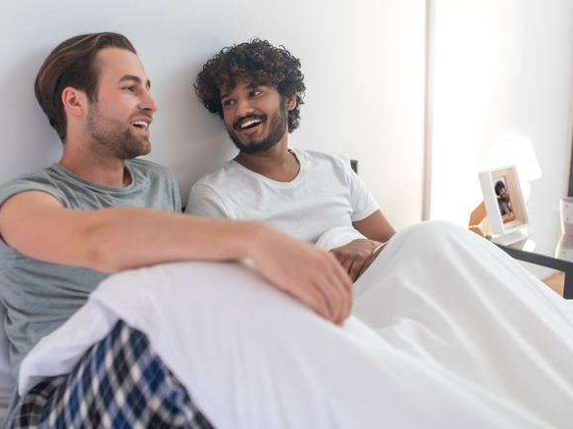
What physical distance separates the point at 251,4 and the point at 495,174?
3.54ft

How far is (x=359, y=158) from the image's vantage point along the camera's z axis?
2.13 meters

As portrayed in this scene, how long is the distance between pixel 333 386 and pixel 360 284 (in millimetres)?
572

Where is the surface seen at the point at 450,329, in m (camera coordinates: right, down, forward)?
(0.29, 0.20, 0.99)

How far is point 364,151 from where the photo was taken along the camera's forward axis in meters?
2.15

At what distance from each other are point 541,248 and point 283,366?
1567mm

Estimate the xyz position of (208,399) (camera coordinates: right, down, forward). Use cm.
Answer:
(-10, 24, 74)

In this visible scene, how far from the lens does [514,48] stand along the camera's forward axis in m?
2.55

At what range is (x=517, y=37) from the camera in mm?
2552

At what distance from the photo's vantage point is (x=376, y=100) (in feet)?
7.01

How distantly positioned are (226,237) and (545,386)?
55cm

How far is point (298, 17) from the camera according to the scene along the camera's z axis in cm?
185

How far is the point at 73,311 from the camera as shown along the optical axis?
1138 mm

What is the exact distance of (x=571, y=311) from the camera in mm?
1127

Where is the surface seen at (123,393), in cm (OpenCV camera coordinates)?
(-23, 25, 79)

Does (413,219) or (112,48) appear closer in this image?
(112,48)

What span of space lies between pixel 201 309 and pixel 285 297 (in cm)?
11

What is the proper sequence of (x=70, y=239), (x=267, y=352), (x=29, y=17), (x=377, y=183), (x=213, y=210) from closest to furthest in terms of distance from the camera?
(x=267, y=352) → (x=70, y=239) → (x=29, y=17) → (x=213, y=210) → (x=377, y=183)

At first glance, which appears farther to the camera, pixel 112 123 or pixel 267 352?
pixel 112 123

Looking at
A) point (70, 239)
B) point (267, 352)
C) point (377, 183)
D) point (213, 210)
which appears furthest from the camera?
point (377, 183)

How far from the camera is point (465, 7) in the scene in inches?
90.1

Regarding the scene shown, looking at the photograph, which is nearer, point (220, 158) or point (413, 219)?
point (220, 158)

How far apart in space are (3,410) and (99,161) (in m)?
0.57
